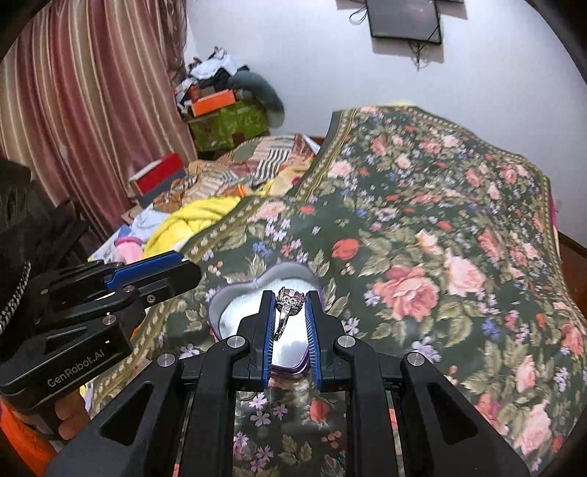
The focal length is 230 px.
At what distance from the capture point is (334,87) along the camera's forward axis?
115.1cm

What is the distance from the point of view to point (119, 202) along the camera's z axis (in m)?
1.249

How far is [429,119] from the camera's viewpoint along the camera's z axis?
20.15 inches

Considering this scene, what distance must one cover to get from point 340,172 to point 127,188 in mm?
1531

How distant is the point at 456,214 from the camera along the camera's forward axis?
27.2cm

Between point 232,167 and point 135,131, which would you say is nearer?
point 232,167

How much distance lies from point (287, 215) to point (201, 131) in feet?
4.797

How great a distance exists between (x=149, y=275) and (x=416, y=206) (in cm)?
33.9

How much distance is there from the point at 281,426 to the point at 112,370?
9.70 inches

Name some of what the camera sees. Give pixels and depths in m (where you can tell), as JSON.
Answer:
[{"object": "silver stone ring", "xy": [288, 306]}, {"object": "heart-shaped tin", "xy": [235, 294], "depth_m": 0.199}]

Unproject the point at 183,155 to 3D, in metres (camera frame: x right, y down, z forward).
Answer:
(-0.776, -0.659, 1.508)

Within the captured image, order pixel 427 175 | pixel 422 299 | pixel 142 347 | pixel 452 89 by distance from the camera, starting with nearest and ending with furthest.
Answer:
pixel 422 299, pixel 142 347, pixel 427 175, pixel 452 89

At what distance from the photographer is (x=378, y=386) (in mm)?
54

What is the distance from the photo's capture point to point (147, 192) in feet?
2.986

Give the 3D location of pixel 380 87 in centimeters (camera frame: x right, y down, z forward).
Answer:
(55.2, -89.8, 100.6)

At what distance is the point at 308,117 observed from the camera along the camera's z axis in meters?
1.406

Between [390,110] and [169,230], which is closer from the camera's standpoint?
[169,230]

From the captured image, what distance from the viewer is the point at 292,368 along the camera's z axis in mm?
139
